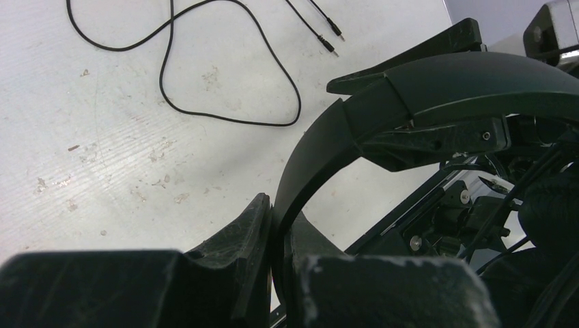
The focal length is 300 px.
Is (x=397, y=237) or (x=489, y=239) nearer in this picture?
(x=489, y=239)

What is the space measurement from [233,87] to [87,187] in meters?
0.231

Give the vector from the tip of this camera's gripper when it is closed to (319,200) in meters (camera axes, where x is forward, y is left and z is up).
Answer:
(0.342, -0.057, -0.038)

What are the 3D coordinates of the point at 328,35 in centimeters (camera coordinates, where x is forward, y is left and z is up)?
(49.6, -6.9, 22.3)

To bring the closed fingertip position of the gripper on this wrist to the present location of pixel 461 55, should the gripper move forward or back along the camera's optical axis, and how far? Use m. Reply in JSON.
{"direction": "back", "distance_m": 0.071}

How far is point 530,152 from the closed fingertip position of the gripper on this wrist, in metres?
0.286

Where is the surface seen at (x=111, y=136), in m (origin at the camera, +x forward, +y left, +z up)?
(0.369, 0.222, 0.039)

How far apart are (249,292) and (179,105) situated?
14.99 inches

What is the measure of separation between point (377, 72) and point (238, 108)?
237 mm

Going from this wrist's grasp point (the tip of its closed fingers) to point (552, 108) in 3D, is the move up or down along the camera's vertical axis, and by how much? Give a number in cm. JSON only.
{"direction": "up", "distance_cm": 3.1}

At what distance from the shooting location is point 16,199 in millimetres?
332

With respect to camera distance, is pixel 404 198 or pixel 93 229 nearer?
pixel 93 229

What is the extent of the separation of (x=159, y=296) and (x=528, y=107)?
0.277 feet

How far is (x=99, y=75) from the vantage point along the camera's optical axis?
0.363m

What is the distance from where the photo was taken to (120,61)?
0.372m

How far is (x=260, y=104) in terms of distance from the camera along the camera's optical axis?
1.471ft

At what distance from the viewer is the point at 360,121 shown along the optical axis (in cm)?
7.8

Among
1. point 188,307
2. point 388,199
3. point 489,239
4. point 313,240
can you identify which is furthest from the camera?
point 388,199

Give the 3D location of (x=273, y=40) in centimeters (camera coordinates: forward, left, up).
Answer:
(45.6, 2.2, 19.6)

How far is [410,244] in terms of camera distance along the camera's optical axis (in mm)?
564

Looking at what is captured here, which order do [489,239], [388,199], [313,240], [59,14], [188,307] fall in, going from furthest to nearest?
1. [388,199]
2. [489,239]
3. [59,14]
4. [313,240]
5. [188,307]

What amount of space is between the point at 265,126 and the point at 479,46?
0.968 ft

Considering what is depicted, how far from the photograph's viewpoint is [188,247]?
0.409 metres

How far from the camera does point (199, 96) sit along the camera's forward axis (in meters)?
0.412

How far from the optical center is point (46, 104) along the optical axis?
342 millimetres

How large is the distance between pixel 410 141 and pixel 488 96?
183mm

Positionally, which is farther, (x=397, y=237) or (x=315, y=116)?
(x=397, y=237)
